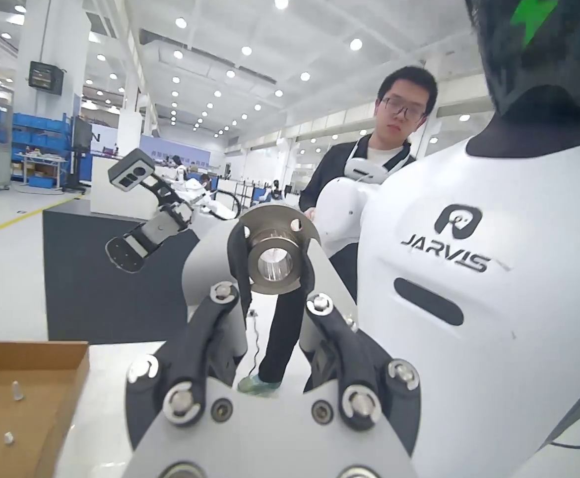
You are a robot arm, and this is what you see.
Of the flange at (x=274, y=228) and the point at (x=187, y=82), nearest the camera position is the flange at (x=274, y=228).
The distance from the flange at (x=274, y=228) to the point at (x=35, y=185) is 733.6 centimetres.
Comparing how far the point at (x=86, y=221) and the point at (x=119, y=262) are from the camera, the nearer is the point at (x=119, y=262).
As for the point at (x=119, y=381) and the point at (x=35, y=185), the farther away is the point at (x=35, y=185).
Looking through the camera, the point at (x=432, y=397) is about 22.1 centimetres away.
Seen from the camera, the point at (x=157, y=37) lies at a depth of 569.5 centimetres.
